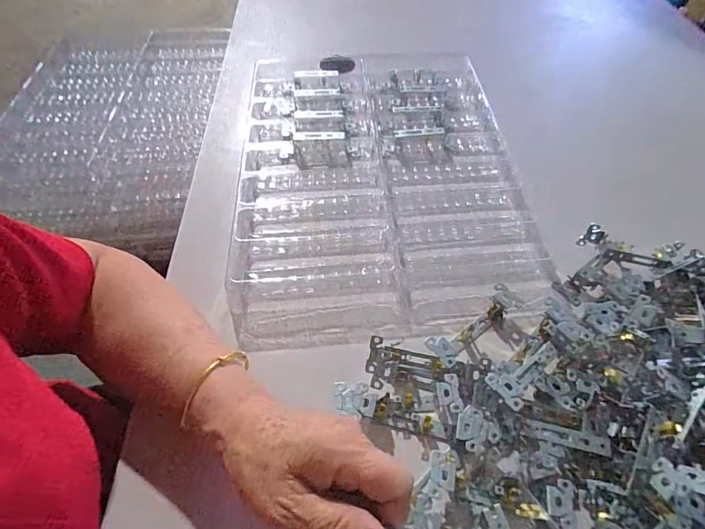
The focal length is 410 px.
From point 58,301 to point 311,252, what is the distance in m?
0.229

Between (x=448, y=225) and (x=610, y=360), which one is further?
(x=448, y=225)

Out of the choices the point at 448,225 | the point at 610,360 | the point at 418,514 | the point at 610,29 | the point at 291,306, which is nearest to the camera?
the point at 418,514

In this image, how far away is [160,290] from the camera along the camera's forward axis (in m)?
0.387

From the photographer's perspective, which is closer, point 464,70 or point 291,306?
point 291,306

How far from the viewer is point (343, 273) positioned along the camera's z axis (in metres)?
0.453

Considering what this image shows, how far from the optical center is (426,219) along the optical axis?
499 millimetres

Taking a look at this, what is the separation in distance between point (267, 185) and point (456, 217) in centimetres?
24.2

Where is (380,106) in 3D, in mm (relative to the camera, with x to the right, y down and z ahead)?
(46, -248, 643)

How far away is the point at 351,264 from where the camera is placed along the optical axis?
459 millimetres

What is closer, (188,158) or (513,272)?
(513,272)

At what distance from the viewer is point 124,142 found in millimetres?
693

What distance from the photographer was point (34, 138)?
0.718 m

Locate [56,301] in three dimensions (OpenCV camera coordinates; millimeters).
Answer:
(-224, 28, 331)

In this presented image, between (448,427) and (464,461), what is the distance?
0.029 m

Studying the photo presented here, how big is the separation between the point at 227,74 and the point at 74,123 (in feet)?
0.888

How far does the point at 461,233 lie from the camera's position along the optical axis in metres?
0.481

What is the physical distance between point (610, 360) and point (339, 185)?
0.358 m

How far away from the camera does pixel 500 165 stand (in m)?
0.544

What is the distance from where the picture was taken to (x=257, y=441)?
0.871 ft

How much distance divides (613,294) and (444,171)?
9.86 inches

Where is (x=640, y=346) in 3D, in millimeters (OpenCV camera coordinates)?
(254, 71, 349)

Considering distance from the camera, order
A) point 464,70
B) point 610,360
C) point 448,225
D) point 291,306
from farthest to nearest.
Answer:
1. point 464,70
2. point 448,225
3. point 291,306
4. point 610,360
